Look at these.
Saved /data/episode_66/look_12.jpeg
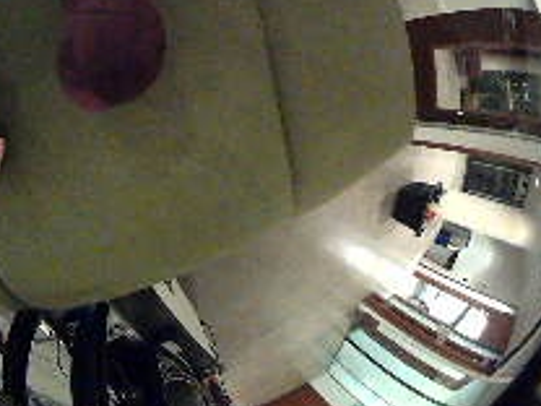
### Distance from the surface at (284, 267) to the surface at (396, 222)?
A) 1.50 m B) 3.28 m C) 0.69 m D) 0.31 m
A

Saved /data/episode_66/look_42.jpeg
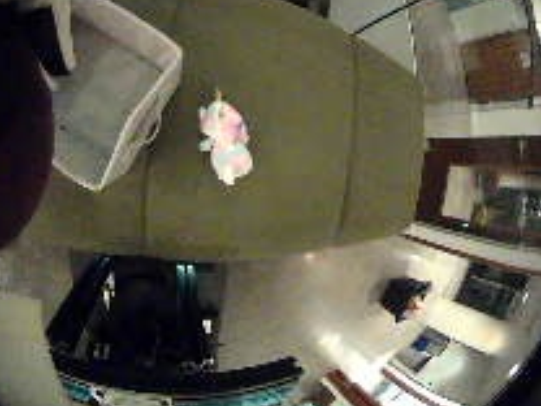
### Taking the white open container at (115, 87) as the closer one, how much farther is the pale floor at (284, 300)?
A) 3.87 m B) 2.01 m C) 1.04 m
C

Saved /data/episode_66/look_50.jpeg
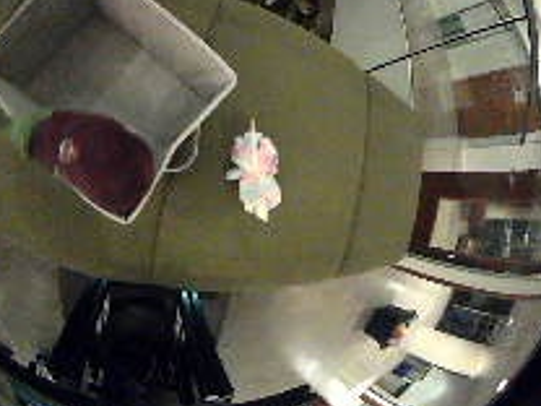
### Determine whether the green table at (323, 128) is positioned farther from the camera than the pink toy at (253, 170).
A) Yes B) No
A

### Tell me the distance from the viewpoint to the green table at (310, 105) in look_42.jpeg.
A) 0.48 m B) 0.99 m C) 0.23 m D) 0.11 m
A

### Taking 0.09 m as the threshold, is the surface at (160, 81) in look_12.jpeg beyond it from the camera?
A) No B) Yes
B

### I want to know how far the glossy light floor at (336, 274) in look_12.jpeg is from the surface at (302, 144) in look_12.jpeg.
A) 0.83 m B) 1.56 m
B

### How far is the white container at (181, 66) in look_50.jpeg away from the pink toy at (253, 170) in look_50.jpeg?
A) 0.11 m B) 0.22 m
B

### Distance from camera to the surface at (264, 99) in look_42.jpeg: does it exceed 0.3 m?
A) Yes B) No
A

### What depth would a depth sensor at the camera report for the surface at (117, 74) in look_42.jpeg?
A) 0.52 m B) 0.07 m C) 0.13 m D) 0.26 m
D

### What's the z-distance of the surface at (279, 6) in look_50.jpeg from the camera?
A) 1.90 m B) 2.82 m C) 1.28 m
B

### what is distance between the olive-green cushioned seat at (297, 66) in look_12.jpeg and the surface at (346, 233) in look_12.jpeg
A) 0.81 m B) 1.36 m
B

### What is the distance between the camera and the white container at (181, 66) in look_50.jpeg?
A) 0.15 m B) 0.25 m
B

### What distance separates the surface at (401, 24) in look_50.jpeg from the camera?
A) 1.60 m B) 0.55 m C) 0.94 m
A

